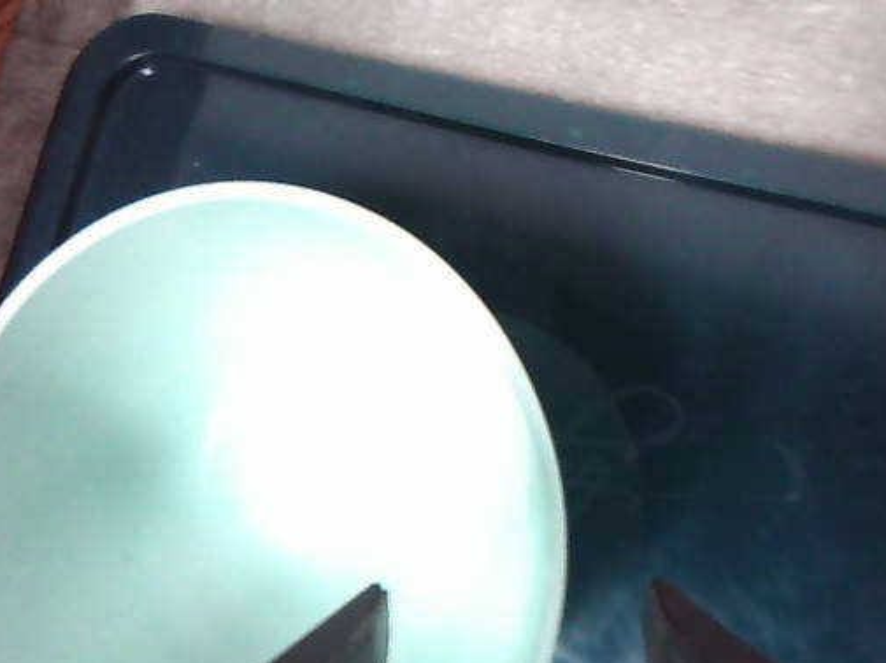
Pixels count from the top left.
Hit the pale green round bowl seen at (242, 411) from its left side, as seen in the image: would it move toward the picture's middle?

Yes.

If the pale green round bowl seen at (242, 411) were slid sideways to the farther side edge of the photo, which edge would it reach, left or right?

Right.

